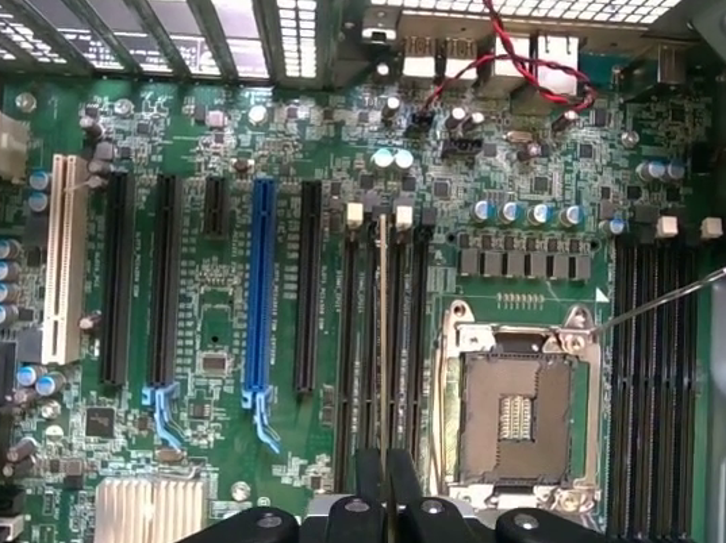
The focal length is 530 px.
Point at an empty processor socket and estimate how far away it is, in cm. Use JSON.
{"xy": [515, 401], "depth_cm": 23.9}
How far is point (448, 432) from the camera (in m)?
0.237
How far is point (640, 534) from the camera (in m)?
0.238
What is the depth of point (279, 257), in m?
0.236
